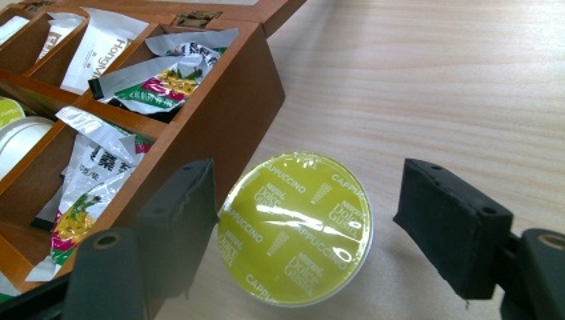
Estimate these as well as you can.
Of the point at (187, 50) and the point at (23, 59), the one sitting further away is the point at (23, 59).
Going straight from the point at (23, 59) to the point at (187, 50) covers 154 mm.
The point at (29, 60) lies at a distance from the point at (265, 72) of about 190 mm.
Comparing the point at (29, 60) with the point at (359, 63), the nearer to the camera is the point at (359, 63).
The image puts the point at (289, 63) at a depth of 190 mm.
